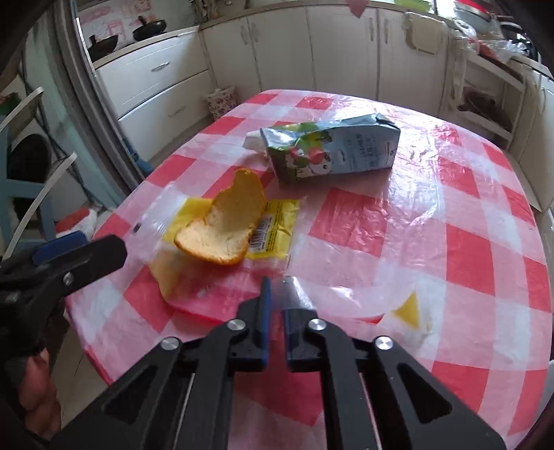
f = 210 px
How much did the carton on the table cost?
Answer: I can't tell what the carton cost from this photo.
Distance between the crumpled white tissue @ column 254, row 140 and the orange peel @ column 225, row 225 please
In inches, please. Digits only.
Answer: 4.3
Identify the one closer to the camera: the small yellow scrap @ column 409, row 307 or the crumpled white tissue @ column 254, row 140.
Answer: small yellow scrap
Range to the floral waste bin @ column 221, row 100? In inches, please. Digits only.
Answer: 46.0
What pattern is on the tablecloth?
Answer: Red, pink and white checks
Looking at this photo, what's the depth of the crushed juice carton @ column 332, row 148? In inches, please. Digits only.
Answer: 6.5
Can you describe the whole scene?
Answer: A table in a kitchen has a few bits of litter on it, including a crumpled carton, a curved orange-tan piece that looks like peel, and some clear and yellow plastic wrapping. A black gripper reaches in from the bottom and left. Pale cabinets and drawers line the room behind the table.
